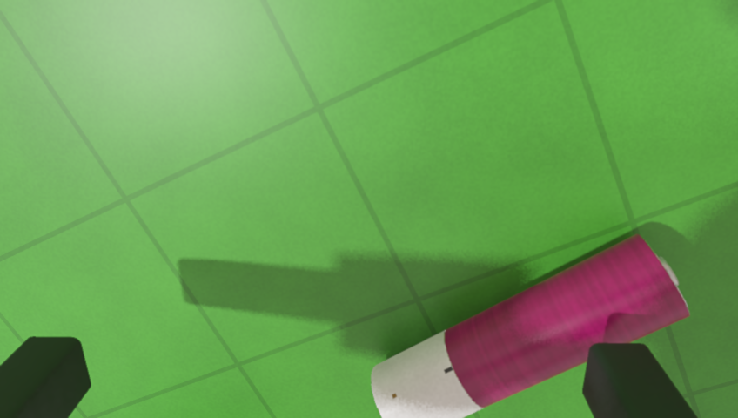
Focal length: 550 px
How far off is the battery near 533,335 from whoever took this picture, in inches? 4.3 inches
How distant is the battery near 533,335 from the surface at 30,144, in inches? 4.5 inches
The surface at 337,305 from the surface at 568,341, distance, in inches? 2.0 inches
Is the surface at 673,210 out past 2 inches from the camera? yes
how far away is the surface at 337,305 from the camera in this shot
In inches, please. 5.1 inches
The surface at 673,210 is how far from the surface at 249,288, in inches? 3.7 inches
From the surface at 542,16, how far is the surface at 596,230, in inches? 1.8 inches
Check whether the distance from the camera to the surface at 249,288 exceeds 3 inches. yes
